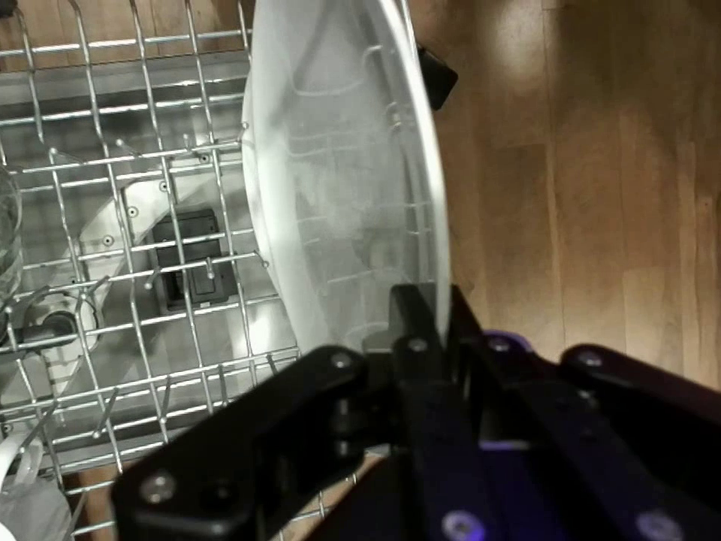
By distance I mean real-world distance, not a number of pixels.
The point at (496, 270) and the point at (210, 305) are 0.821m apart.
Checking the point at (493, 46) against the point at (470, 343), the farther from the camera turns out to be the point at (493, 46).
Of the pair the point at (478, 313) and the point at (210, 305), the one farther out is the point at (478, 313).
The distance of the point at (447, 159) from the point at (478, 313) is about 0.327m.
